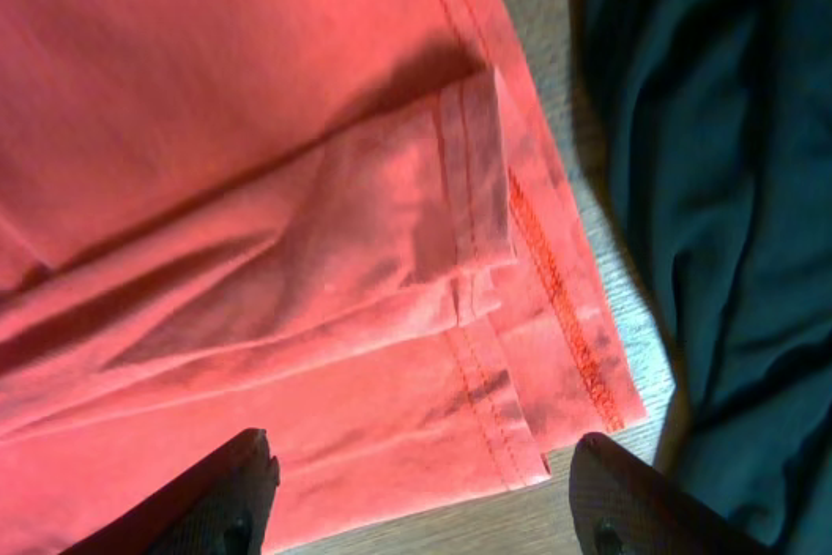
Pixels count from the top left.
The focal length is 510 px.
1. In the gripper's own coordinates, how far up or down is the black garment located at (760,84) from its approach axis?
up 61 millimetres
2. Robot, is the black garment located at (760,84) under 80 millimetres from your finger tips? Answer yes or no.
no
